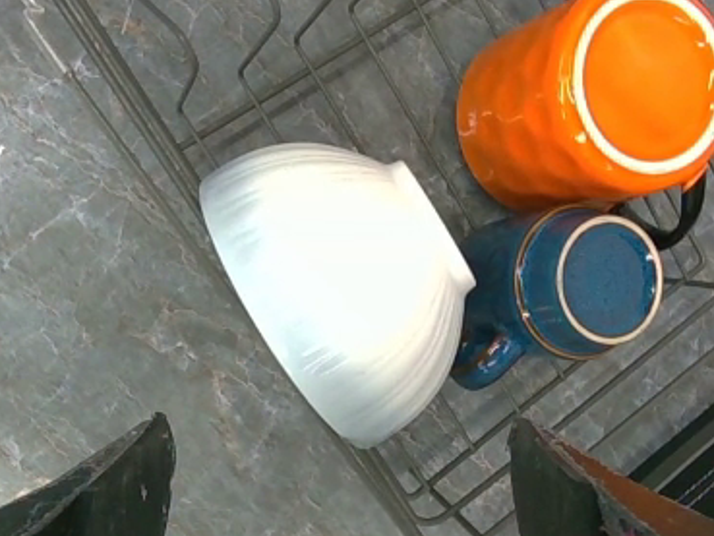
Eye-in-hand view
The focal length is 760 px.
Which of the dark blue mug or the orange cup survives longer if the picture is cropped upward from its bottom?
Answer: the orange cup
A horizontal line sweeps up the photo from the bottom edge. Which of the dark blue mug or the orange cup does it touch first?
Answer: the dark blue mug
